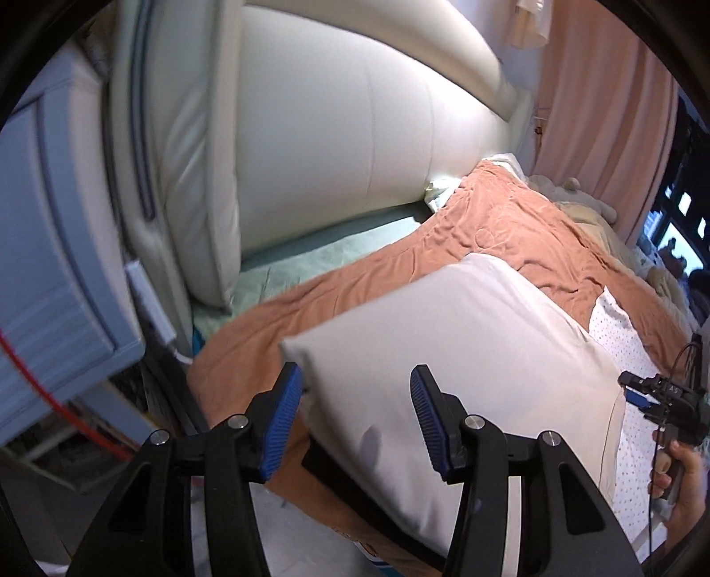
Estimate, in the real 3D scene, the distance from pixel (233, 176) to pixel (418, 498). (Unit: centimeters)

Around 32.5cm

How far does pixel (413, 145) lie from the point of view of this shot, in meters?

Around 0.472m

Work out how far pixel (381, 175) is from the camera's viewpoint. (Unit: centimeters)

Around 45.8cm

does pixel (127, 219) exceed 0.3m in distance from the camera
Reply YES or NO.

NO

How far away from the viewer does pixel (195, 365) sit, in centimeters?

Around 25.8cm

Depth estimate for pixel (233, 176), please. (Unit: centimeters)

Around 25.6cm

